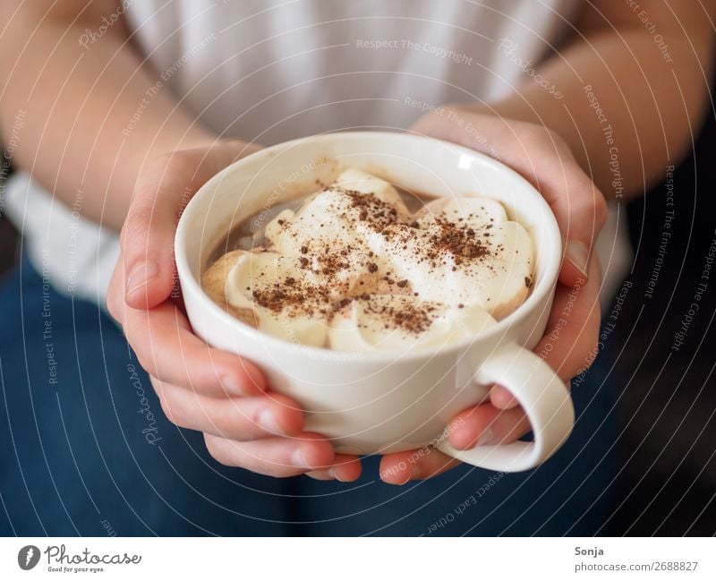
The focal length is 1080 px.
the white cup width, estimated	130 mm
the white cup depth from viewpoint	300 mm
